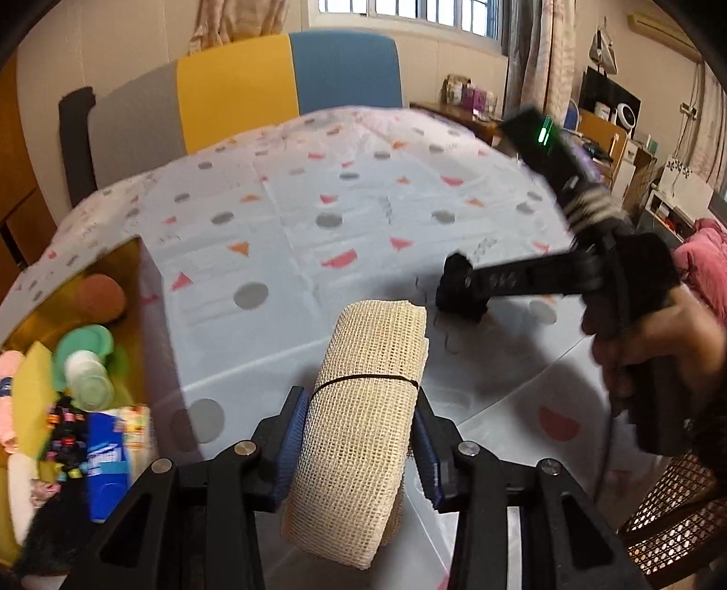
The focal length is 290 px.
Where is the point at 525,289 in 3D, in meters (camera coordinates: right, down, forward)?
(0.077, -0.004, 0.122)

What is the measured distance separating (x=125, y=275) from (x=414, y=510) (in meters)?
0.33

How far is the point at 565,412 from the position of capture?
157mm

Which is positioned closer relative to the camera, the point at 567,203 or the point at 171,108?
the point at 567,203

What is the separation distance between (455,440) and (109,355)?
0.28 metres

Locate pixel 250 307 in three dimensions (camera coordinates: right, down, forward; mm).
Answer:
(-92, 10, 223)

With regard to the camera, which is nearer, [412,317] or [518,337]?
[412,317]

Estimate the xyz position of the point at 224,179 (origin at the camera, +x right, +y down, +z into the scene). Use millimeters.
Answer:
(-253, -218, 459)

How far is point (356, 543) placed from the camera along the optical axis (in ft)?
0.20

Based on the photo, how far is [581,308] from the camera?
0.766ft

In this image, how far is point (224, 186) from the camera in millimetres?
432

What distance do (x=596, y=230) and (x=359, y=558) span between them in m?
0.16

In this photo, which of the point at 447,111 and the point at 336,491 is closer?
the point at 336,491

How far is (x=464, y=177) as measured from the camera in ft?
1.39

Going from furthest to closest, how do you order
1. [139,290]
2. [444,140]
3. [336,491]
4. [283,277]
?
[444,140]
[283,277]
[139,290]
[336,491]

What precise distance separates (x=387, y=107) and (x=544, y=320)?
0.95 m

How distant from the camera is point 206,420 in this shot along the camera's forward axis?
151 millimetres

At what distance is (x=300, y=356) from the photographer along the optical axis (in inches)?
7.58

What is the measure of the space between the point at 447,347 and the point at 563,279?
0.11 m

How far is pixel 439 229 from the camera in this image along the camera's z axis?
1.046 ft

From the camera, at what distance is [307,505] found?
0.07 metres

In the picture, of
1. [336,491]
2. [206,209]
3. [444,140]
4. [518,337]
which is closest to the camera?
[336,491]
